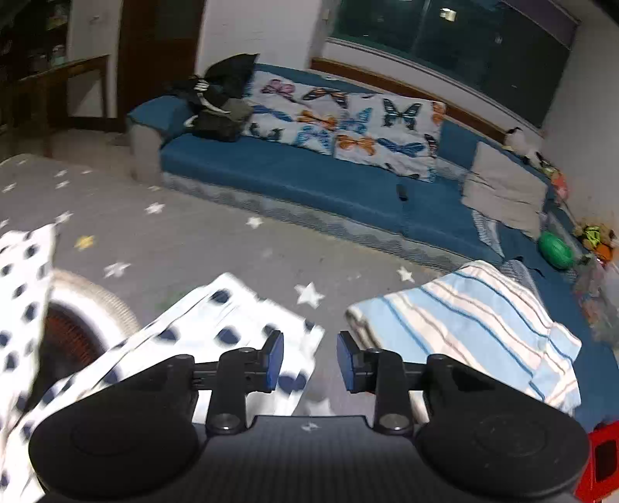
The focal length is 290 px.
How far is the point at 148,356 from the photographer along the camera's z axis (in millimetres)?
210

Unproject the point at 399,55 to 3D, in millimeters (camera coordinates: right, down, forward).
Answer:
(762, -1776, 1839)

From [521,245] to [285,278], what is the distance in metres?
1.535

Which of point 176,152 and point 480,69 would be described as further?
point 480,69

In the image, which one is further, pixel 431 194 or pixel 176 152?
pixel 431 194

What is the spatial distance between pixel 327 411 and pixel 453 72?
272.2 centimetres

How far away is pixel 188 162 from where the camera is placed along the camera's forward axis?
3.720 ft

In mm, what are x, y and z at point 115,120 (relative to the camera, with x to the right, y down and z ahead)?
(-1805, -1372, 1976)

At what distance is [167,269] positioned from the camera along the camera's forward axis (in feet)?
0.926

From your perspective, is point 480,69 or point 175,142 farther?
point 480,69

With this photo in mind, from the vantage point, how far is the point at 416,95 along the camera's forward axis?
178.7cm

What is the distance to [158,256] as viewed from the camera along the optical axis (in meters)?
0.292

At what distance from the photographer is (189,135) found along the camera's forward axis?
1.255m

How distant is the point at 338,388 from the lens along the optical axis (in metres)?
0.234

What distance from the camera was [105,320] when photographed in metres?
0.222

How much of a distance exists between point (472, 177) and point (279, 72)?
4.454 ft

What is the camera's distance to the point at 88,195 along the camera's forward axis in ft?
1.111

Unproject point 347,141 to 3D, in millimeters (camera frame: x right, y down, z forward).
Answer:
(213, -693, 1472)

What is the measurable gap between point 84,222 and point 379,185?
4.098 ft

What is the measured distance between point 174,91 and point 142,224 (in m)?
1.310

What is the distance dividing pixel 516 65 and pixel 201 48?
2640mm

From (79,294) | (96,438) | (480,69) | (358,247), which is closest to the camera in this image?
(96,438)

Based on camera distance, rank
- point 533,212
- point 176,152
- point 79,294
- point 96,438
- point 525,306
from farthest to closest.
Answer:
point 533,212
point 176,152
point 525,306
point 79,294
point 96,438
